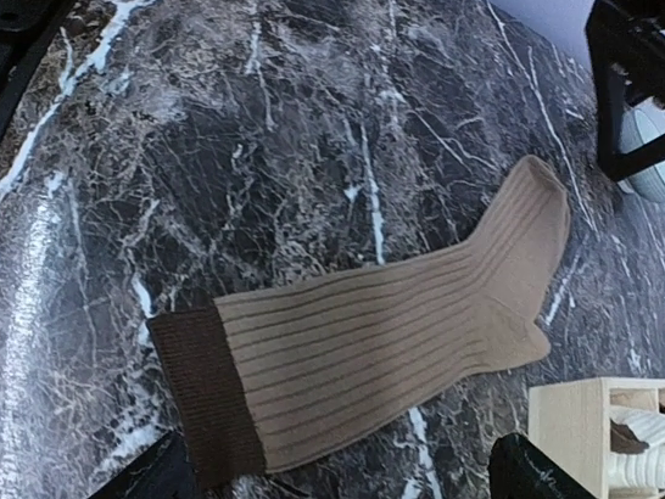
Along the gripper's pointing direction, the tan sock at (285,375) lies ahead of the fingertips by 6.5 centimetres.
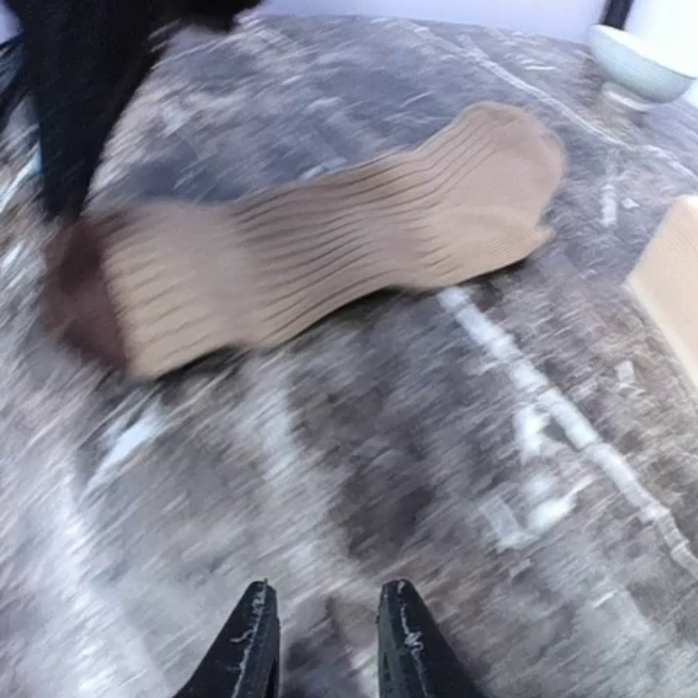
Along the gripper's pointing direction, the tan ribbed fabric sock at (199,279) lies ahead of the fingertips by 9.7 centimetres.
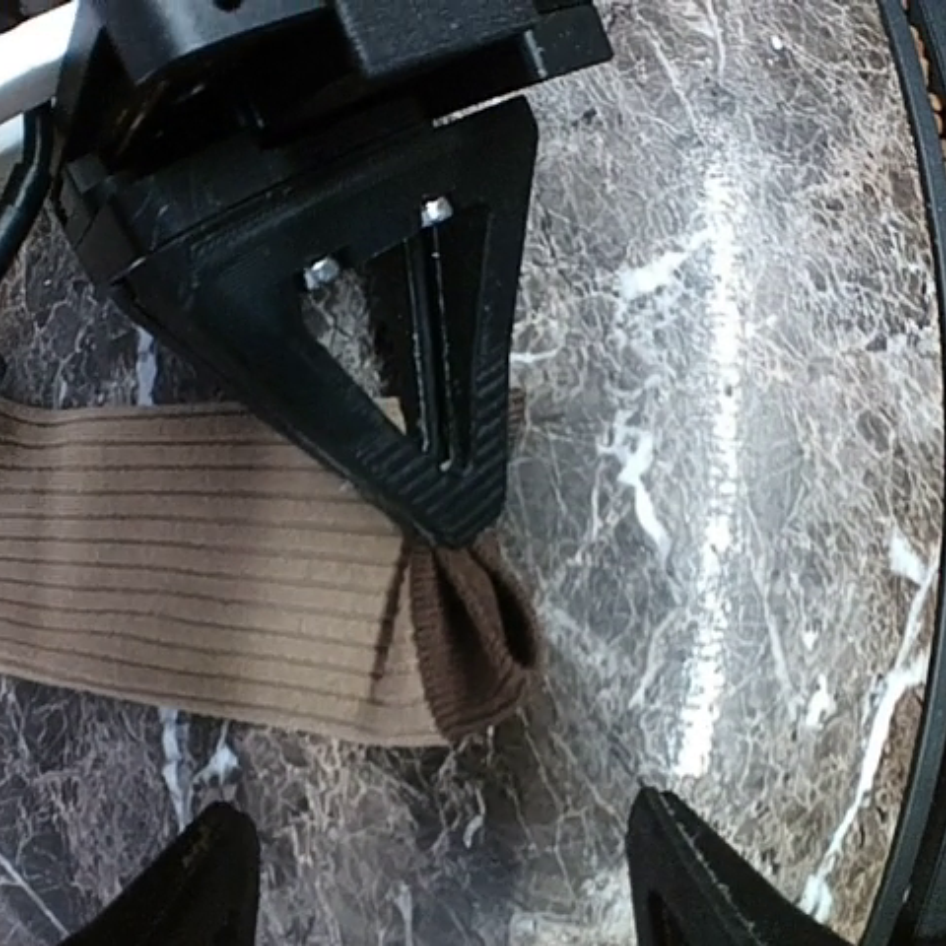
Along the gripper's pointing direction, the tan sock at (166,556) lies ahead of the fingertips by 6.3 centimetres.
